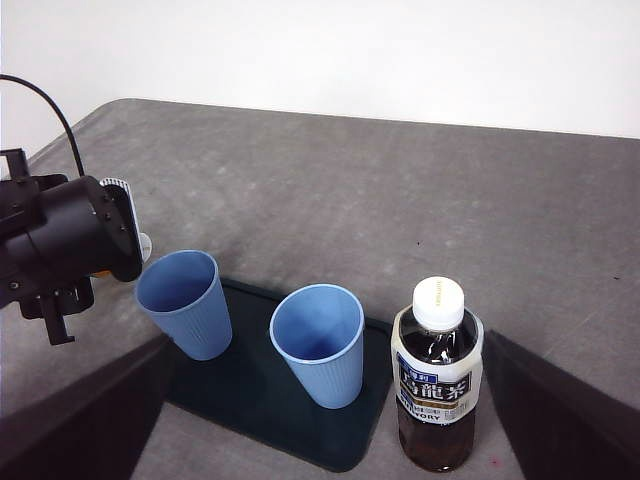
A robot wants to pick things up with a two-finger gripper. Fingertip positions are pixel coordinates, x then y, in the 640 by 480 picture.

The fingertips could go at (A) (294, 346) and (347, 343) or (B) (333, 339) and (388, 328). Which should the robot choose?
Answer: B

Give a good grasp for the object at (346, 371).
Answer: [[272, 347], [371, 342]]

